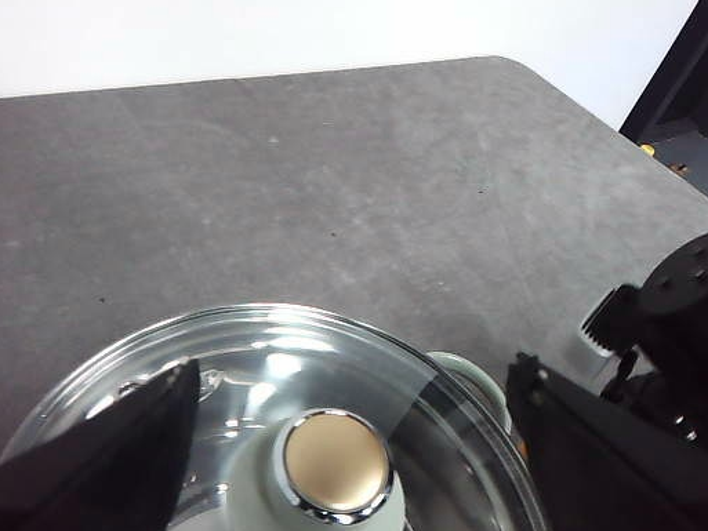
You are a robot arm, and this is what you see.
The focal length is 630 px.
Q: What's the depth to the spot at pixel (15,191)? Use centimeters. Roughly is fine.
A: Measured from the camera, the spot at pixel (15,191) is 56 centimeters away.
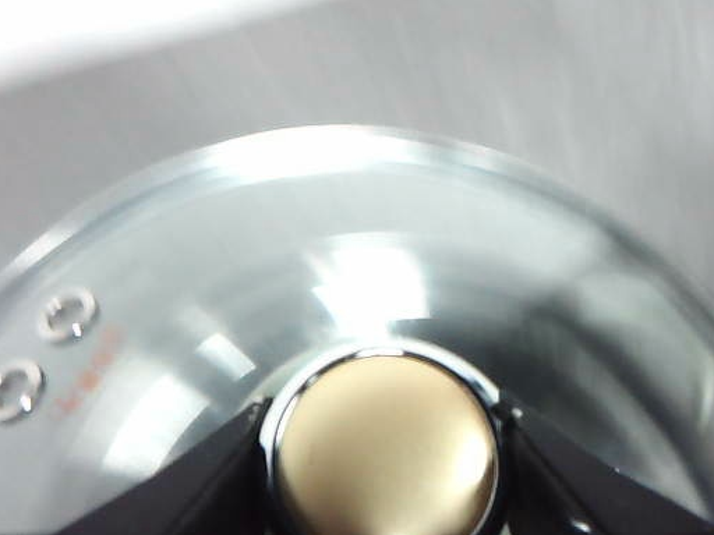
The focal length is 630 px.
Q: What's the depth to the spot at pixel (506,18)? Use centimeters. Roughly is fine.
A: Measured from the camera, the spot at pixel (506,18) is 64 centimeters away.
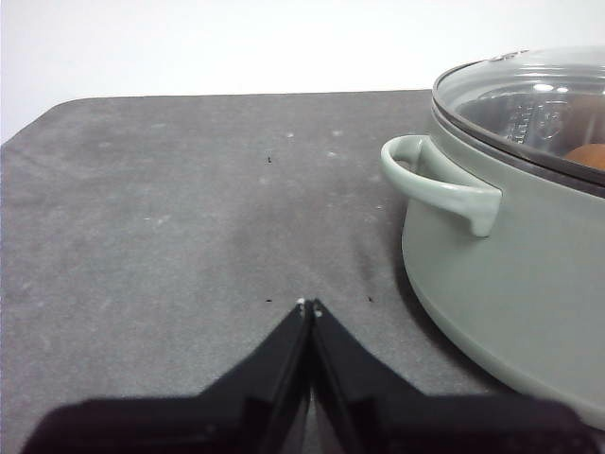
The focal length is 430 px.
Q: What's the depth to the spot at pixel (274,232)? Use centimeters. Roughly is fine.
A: Measured from the camera, the spot at pixel (274,232) is 40 centimeters away.
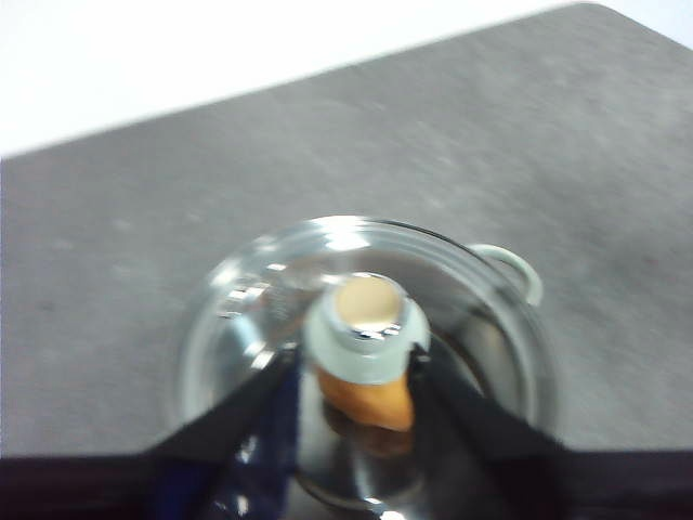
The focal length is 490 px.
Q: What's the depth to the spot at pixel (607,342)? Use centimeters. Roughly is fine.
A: Measured from the camera, the spot at pixel (607,342) is 47 centimeters away.
